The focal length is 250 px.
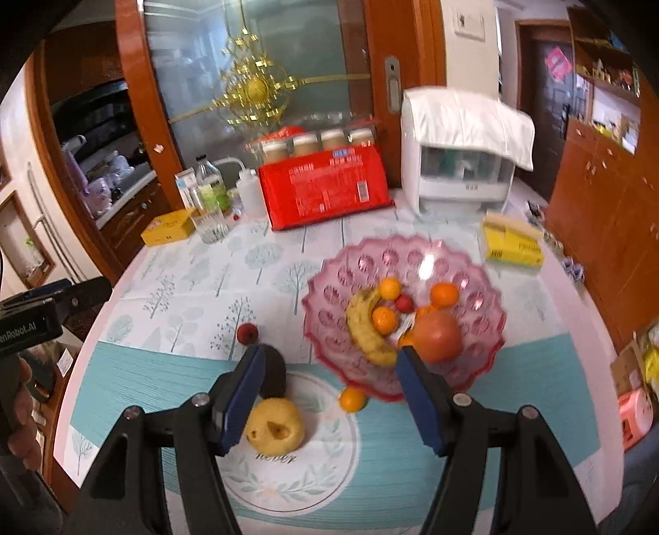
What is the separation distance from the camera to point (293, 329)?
0.386 m

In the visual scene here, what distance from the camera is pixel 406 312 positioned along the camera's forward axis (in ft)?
1.184

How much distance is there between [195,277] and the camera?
0.501m

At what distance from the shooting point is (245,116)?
1.817 ft

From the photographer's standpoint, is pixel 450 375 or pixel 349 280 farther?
pixel 349 280

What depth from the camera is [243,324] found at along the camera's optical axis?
36.5 centimetres

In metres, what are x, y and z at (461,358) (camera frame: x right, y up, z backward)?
(0.166, -0.096, -0.280)

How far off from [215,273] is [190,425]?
490mm

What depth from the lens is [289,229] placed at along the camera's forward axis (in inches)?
22.81

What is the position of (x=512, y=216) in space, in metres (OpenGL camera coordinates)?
(0.493, 0.180, -0.535)

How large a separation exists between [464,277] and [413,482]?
30.1cm

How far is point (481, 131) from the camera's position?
1.151 ft

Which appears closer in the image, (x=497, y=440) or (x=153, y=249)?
(x=497, y=440)

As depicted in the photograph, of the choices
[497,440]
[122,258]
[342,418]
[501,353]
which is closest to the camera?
[497,440]

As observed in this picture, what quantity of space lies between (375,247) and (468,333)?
7.97 inches

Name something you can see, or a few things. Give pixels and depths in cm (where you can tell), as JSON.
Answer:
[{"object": "small red fruit", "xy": [248, 333], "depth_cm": 35.8}, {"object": "orange", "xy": [351, 400], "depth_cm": 27.5}, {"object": "pink glass fruit bowl", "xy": [485, 283]}, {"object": "big red apple", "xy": [439, 334], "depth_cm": 27.0}, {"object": "white plate", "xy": [321, 465], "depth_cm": 24.3}, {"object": "banana", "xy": [365, 325], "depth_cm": 32.1}]

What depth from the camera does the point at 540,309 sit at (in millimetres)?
340

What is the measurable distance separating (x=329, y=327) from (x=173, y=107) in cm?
76.9
